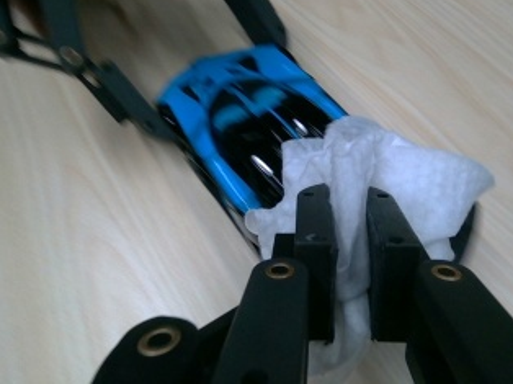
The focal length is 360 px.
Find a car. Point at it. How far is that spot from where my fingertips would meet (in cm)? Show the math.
Where the fingertips would meet: pixel (334, 208), depth ≈ 11.2 cm
Car: pixel (242, 103), depth ≈ 14.9 cm
Ahead = object depth − fingertip depth = 14.9 − 11.2 = 3.7 cm
Right of the fingertips ≈ -3.6 cm
Down from the fingertips ≈ -4.2 cm
Distance = √(ahead² + right² + down²) = √(3.7² + (-3.6)² + (-4.2)²) = 6.7 cm
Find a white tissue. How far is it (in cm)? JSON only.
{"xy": [363, 157], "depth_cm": 8.9}
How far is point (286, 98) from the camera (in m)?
0.151
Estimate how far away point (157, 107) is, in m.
0.158
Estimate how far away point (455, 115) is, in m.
0.182
